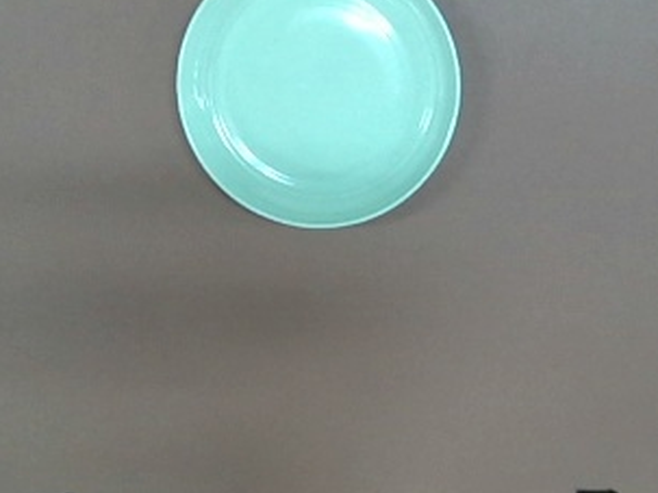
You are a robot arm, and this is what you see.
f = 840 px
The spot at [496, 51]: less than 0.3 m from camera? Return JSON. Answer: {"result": false}
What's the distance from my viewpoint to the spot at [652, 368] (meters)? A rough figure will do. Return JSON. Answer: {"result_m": 0.63}
